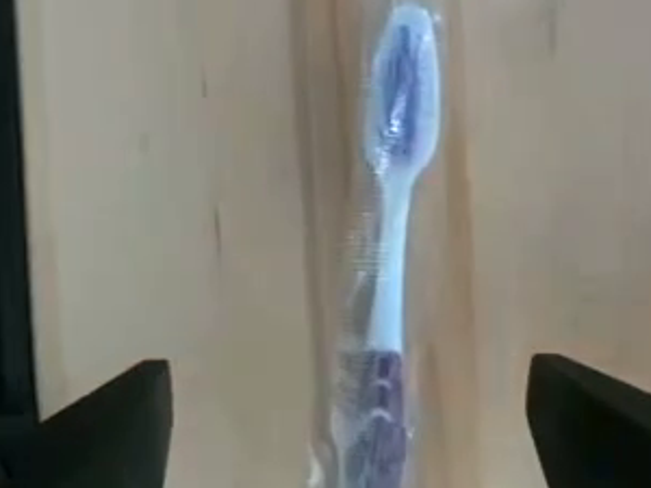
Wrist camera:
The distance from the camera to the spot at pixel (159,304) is 15.2 cm.
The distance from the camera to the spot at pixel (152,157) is 15.2 cm.
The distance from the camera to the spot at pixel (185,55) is 15.0 cm.
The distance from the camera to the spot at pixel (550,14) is 13.8 cm.
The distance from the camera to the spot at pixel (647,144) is 13.5 cm.
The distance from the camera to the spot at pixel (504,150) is 13.9 cm.
